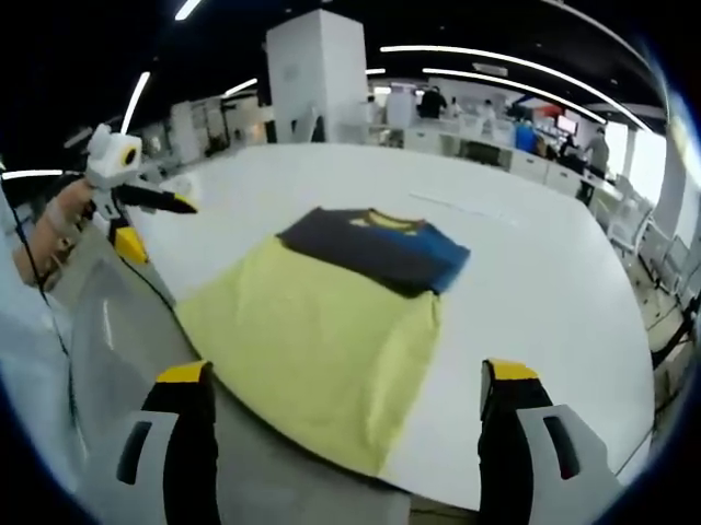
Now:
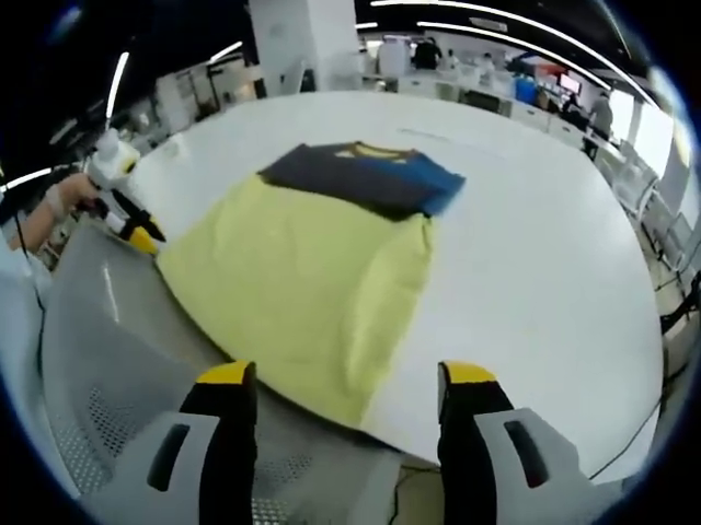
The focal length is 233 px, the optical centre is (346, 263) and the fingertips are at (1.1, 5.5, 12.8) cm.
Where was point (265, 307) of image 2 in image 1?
[289, 372]
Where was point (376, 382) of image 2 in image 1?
[392, 440]
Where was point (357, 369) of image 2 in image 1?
[376, 426]
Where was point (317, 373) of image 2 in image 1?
[339, 430]
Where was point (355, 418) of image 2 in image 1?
[374, 467]
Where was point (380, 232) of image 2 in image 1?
[394, 308]
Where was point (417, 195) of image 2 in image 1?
[427, 271]
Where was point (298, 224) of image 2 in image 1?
[316, 294]
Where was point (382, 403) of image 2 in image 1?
[398, 457]
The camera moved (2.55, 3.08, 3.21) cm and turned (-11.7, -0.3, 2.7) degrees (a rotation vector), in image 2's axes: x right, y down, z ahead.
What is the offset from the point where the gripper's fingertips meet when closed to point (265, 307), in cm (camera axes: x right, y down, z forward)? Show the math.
In image 1: (289, 372)
Lens distortion: small
Corrected for the turn = (289, 372) rotated by (11.7, 0.3, -2.7) degrees = (298, 321)
Parallax in x = 298 - 265 = 33 px
Pixels from centre = 298 - 346 = -48 px
Depth = (focal length × move right - pixels from centre × move ahead) / parallax = (233 × 2.55 - (-48) × 3.21) / 33 = (594.15 - (-154.08)) / 33 = 748.23 / 33 = 22.7 cm
Right of the camera ≈ -8.3 cm
Down from the camera ≈ 4.6 cm
From the fingertips = (right, down, depth) - fingertips = (-8.3, 4.6, 22.7) - (1.1, 5.5, 12.8) = (-9.4, -0.9, 9.9) cm
Between the fingers? no
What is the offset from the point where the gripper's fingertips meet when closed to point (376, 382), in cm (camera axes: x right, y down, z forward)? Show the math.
In image 1: (392, 440)
Lens distortion: too large to triangulate
Estimated depth ≈ 16.0 cm
Right of the camera ≈ 2.3 cm
Down from the camera ≈ 9.1 cm
From the fingertips = (right, down, depth) - fingertips = (2.3, 9.1, 16.0) - (1.1, 5.5, 12.8) = (1.2, 3.6, 3.2) cm
Between the fingers? no
